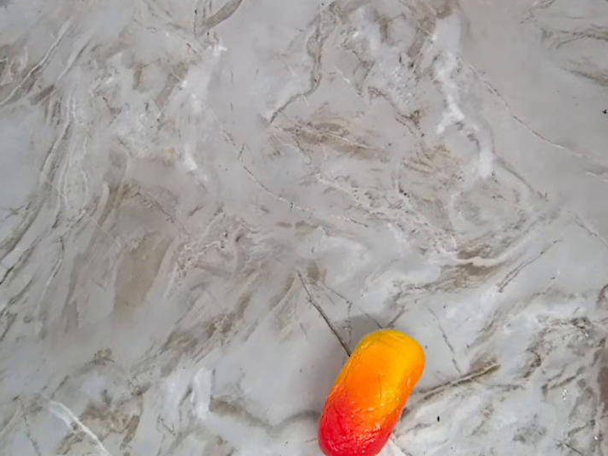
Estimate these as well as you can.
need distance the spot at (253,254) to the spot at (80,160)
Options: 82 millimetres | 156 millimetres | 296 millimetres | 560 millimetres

156 millimetres

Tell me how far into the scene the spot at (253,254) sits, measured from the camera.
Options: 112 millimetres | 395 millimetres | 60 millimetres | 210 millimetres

395 millimetres

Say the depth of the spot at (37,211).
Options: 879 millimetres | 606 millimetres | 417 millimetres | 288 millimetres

417 millimetres

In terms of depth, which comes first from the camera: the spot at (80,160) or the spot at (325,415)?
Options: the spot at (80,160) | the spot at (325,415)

the spot at (325,415)

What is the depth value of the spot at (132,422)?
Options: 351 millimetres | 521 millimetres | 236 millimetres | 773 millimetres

351 millimetres

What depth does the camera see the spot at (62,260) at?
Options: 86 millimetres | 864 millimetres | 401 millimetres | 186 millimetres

401 millimetres

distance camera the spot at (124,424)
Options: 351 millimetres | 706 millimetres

351 millimetres

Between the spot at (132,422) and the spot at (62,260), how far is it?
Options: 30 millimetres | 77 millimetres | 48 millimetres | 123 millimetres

123 millimetres

